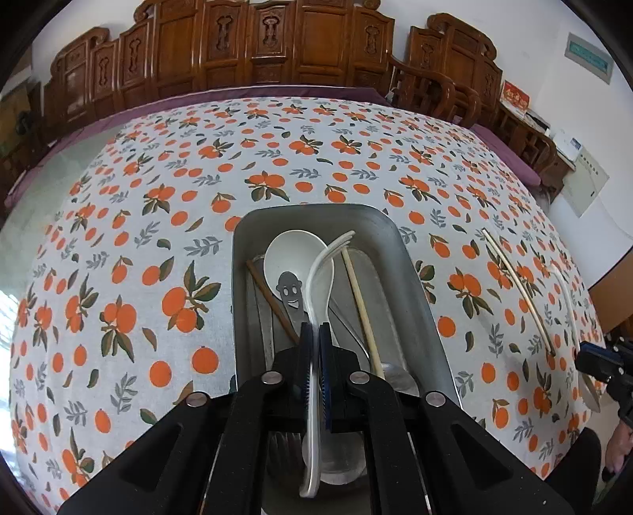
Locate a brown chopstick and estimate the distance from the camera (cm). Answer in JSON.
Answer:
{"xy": [269, 295], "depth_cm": 18.9}

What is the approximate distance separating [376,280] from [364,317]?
4.2 centimetres

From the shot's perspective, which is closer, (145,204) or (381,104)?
(145,204)

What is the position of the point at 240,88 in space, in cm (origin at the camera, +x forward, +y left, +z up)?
(82.0, 33.6, 80.3)

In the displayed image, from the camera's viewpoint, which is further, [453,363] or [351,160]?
[351,160]

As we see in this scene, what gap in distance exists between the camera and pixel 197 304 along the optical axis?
0.18 meters

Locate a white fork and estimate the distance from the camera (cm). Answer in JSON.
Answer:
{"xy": [310, 292], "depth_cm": 13.6}

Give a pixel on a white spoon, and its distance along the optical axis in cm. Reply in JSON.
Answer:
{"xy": [287, 254], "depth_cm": 19.1}

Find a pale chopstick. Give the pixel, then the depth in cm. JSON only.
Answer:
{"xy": [362, 305], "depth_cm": 19.2}

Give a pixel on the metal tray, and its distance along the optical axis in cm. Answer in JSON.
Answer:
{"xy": [419, 285], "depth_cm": 15.5}

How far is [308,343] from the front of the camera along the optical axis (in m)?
0.10

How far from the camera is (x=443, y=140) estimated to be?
1.479ft

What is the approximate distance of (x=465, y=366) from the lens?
0.18 metres

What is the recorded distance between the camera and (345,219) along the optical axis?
0.638 ft

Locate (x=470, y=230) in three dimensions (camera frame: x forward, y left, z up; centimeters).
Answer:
(27.7, -20.7, 5.2)

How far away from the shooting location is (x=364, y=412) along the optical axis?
0.220 ft

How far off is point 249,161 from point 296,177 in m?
0.07

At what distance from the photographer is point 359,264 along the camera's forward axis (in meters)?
0.22

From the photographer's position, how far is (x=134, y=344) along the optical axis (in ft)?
0.51

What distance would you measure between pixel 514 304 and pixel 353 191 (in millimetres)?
246

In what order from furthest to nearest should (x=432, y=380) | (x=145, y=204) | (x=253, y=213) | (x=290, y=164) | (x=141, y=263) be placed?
(x=290, y=164) > (x=145, y=204) > (x=141, y=263) > (x=253, y=213) > (x=432, y=380)

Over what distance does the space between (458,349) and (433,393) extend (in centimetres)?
15.2
